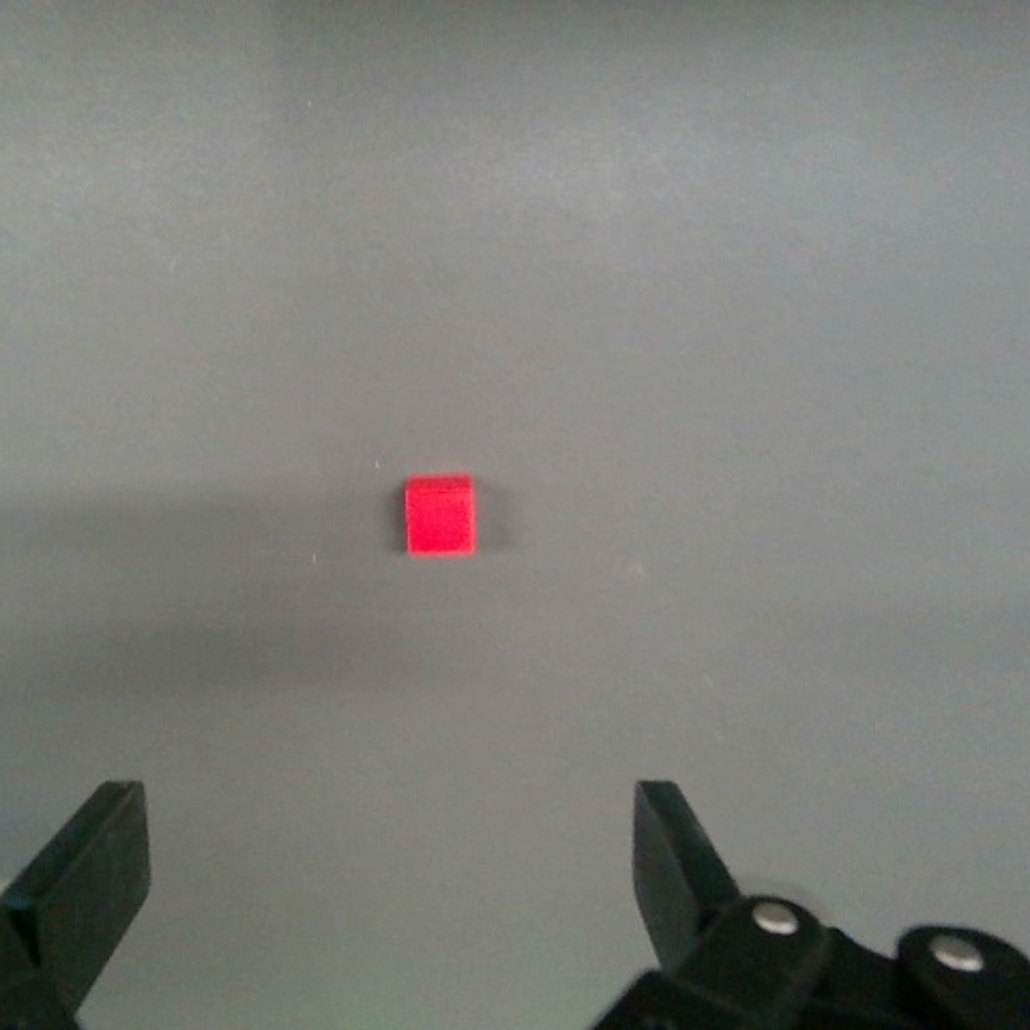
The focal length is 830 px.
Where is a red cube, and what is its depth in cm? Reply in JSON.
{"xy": [438, 503], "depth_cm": 45.9}
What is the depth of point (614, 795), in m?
0.530
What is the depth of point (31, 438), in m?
0.467
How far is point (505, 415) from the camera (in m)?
0.463
